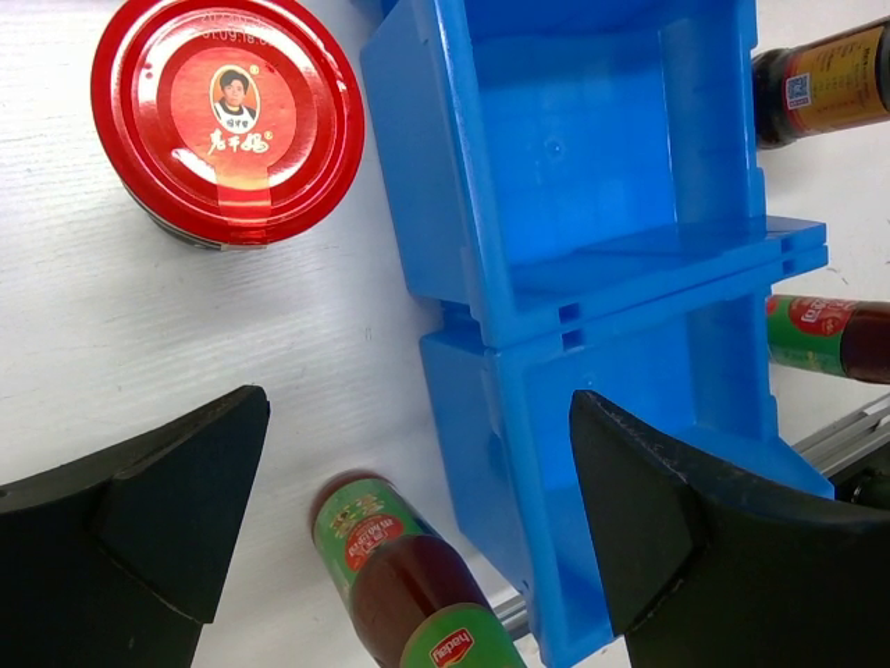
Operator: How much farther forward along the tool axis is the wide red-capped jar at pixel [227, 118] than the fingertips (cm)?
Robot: 4.5 cm.
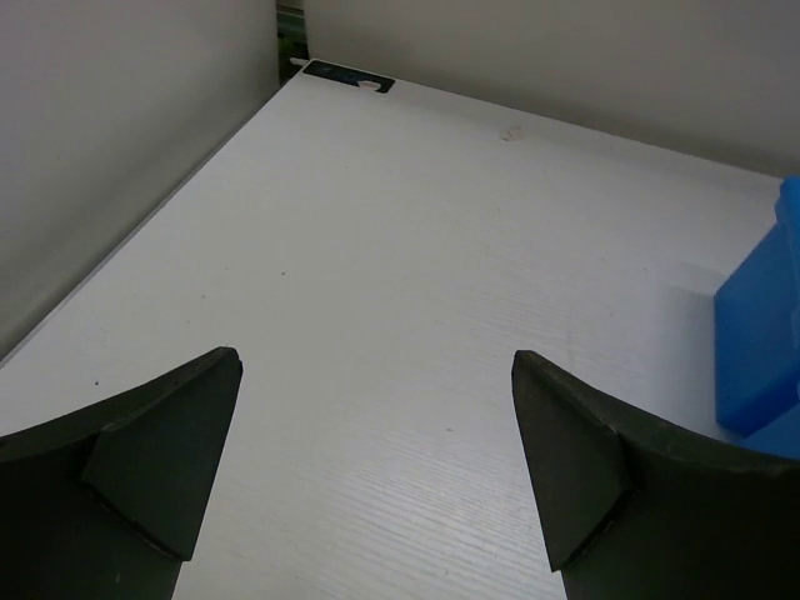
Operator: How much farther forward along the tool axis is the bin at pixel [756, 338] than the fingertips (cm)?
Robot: 10.8 cm.
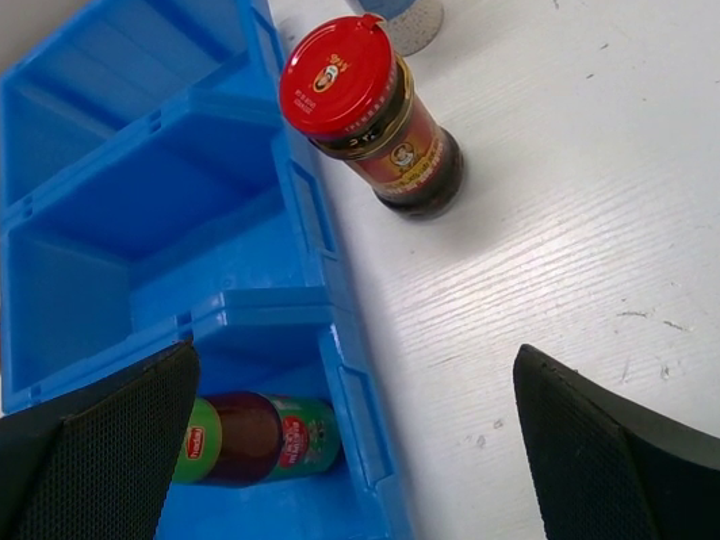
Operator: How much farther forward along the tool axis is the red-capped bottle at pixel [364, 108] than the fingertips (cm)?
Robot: 15.3 cm.
